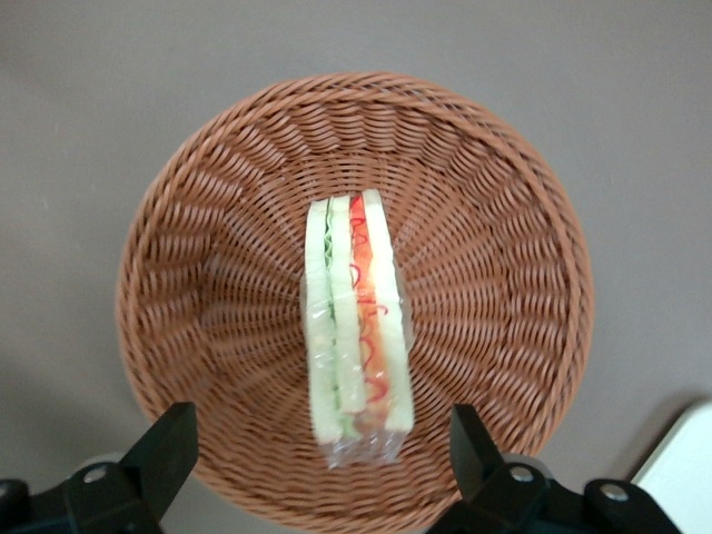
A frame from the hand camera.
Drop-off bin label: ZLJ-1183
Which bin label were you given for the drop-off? The drop-off bin label is ZLJ-1183.
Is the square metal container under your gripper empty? No, the container is a round woven basket, and it has something in it.
Straight-line distance, gripper fingertips to the basket seen at (199, 279)? [centimetres] No need to be exact. Reply in plain English. My estimate: 18 cm.
Looking at the image, how far left or right of the fingertips is the sandwich seen at (356, 322)? [centimetres] No need to be exact. Reply in plain English. Roughly 1 cm right.
Robot, how far forward along the tool axis is the sandwich seen at (356, 322) from your fingertips? [centimetres] No need to be exact. Reply in plain English. Looks like 6 cm.
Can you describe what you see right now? I see a packaged sandwich lying in a round brown wicker basket on a grey surface, with my black gripper fingers at the bottom and part of a white object at the lower right.
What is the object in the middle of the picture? A wrapped sandwich
